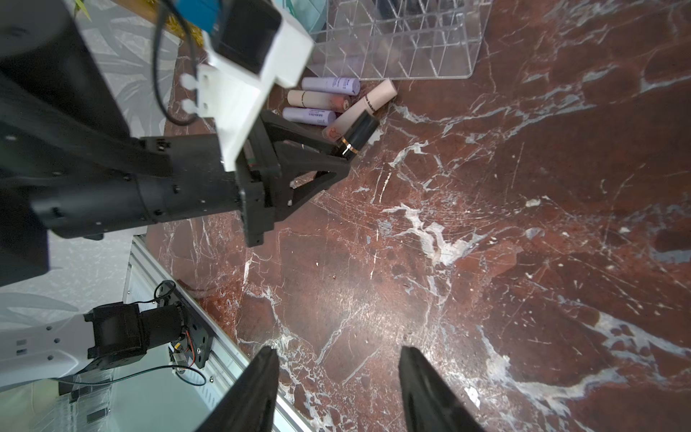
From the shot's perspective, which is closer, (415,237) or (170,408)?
(415,237)

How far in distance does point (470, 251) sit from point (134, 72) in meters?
0.754

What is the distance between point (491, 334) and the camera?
0.206 m

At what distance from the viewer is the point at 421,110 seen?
245 millimetres

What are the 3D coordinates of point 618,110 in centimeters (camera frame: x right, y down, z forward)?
(19.7, -7.0, 17.0)

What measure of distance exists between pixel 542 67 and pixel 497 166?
0.254 feet

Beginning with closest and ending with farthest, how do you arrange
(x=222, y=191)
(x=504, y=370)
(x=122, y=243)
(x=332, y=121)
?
1. (x=222, y=191)
2. (x=504, y=370)
3. (x=332, y=121)
4. (x=122, y=243)

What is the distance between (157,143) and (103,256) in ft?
2.173

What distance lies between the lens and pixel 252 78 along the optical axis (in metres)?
0.125

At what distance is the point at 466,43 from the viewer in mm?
223

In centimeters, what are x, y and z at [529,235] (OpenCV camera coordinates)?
(15.4, 1.4, 19.4)

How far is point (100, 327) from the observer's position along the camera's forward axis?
14.28 inches

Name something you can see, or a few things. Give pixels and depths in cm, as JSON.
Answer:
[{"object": "black lipstick", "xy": [359, 134], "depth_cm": 23.0}]

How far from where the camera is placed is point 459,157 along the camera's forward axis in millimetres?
224

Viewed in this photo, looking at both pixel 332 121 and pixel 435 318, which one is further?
pixel 332 121

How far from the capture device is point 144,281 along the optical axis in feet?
1.948

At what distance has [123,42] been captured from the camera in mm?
530

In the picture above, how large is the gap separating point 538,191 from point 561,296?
0.075m
